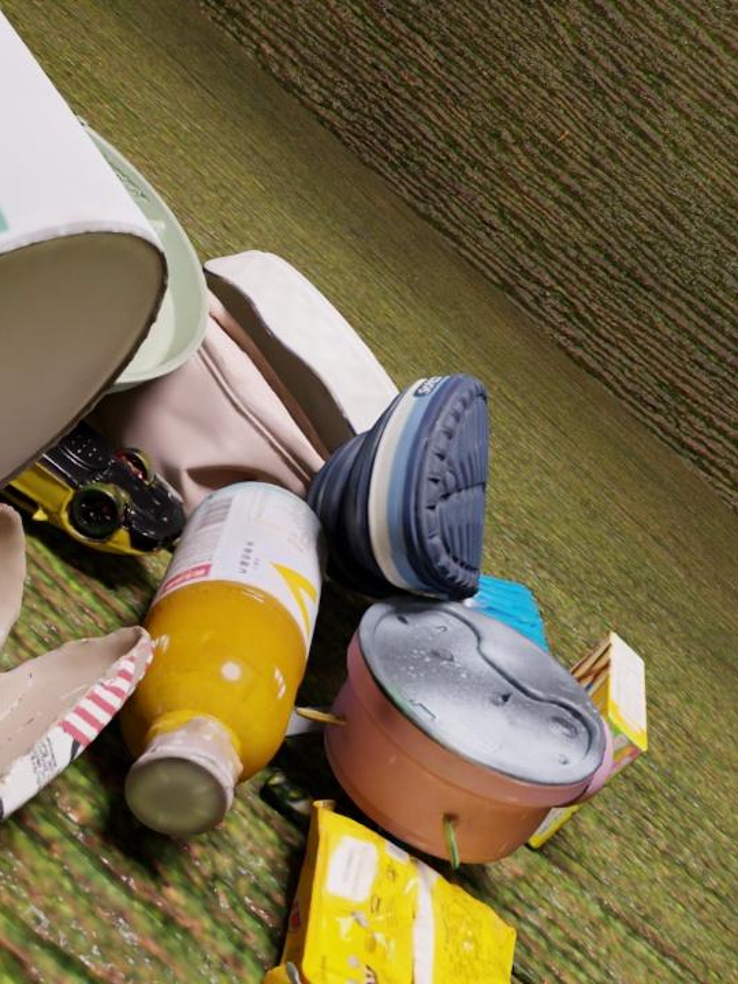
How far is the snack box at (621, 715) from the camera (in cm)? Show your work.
Edges: (608, 632), (556, 833)
True size ≈ 12.1 cm
Apparent size = √((608 − 556)² + (833 − 632)²) = 208 px
Focal length ≈ 1250 px
Depth = focal length × true size ÷ apparent size = 1250 × 12.1 ÷ 208 = 72.7 cm
